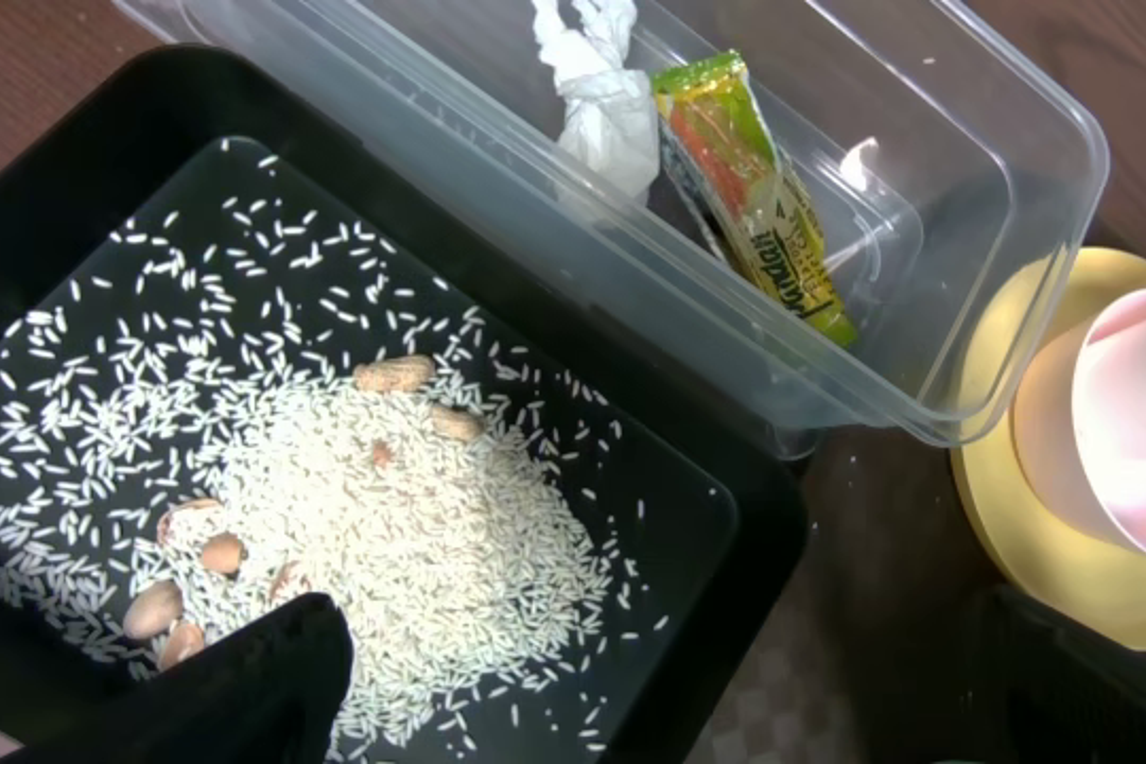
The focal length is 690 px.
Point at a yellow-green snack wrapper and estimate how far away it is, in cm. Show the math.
Pixel: (745, 198)
Edge pixels: (705, 232), (802, 185)
Apparent span = sqrt((802 - 705)**2 + (232 - 185)**2) = 108 px
Physical span ~ 4.5 cm
Distance from the camera = focal length * physical span / apparent span = 690 * 4.5 / 108 = 28.8 cm
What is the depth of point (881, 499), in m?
0.298
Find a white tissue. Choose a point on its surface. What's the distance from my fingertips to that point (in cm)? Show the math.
Where the fingertips would meet: pixel (643, 628), depth ~ 9.5 cm
White tissue: pixel (610, 136), depth ~ 25.4 cm
Forward = object depth - fingertip depth = 25.4 - 9.5 = 15.9 cm
Right of the fingertips ~ -1.4 cm
Down from the fingertips ~ -12.5 cm
Straight-line distance = sqrt(forward**2 + right**2 + down**2) = sqrt(15.9**2 + (-1.4)**2 + (-12.5)**2) = 20.3 cm
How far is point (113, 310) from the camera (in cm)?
22.8
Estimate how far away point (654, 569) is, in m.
0.264
